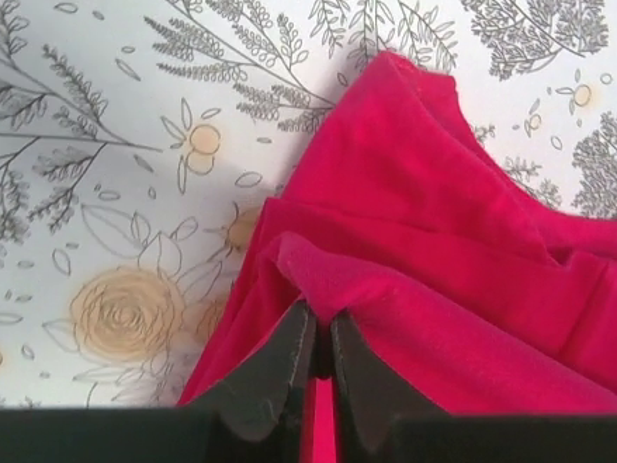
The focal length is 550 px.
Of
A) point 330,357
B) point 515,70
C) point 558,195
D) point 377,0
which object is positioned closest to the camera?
point 330,357

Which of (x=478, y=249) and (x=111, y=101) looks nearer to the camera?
(x=111, y=101)

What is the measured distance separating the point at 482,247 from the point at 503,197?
24 mm

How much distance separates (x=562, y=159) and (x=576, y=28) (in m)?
0.055

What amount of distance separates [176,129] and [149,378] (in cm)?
9.8

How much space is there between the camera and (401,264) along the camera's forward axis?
218mm

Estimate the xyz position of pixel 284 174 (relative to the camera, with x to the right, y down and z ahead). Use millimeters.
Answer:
(-9, -21, 207)

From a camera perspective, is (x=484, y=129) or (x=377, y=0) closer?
(x=377, y=0)

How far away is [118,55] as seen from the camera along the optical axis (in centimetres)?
17.7

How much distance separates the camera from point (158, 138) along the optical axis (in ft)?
0.619

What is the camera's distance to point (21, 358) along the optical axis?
19.8cm

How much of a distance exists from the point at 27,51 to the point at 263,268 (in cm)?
9.9

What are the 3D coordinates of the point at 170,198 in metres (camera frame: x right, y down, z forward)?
(-0.048, -0.012, 0.196)

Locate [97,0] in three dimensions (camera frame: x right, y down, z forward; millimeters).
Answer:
(-64, -70, 171)

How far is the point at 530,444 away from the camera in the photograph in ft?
0.104

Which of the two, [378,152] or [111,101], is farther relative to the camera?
[378,152]

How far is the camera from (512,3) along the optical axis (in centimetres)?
21.3

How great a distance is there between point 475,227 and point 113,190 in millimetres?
140

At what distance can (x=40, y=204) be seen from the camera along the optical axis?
18.4 cm

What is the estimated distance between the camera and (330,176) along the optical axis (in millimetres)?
203

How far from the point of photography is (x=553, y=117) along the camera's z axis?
23.6 centimetres

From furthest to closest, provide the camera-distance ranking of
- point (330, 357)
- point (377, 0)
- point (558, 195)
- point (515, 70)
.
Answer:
point (558, 195) > point (515, 70) > point (377, 0) > point (330, 357)

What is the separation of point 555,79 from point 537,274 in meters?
0.084
